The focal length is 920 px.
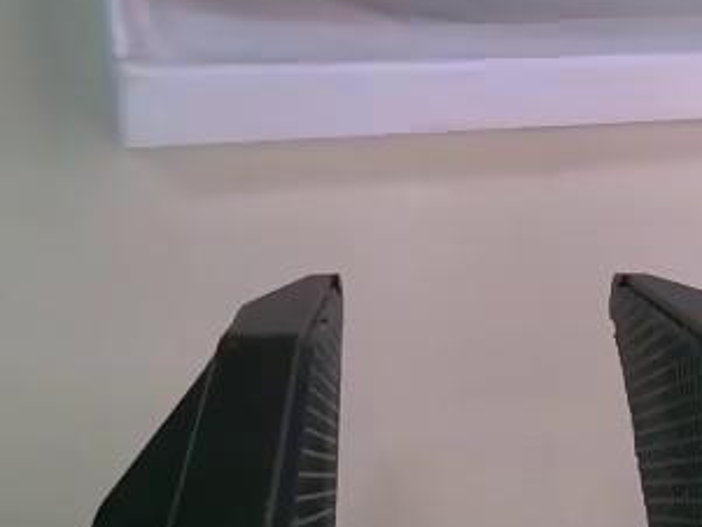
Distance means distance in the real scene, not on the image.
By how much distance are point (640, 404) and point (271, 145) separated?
0.093 metres

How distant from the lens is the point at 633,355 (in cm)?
9.4

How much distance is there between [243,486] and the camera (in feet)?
0.212

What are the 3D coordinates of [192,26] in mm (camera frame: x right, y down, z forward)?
(-25, -38, 149)

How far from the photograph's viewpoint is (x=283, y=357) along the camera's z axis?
0.074m

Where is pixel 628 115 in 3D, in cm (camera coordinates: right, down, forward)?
(5.4, -2.9, 17.6)

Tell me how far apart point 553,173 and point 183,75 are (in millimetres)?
72

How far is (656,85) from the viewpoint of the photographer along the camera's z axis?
16.9 centimetres

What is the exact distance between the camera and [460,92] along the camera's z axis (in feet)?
0.522

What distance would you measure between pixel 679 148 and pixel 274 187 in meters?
0.083

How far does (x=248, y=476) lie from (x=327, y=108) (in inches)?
3.95

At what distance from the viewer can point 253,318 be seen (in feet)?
0.268

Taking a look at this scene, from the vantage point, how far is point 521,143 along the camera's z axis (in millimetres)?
175

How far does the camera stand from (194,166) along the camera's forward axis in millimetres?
162

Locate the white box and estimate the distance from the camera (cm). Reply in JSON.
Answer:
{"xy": [549, 82], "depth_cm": 16.2}
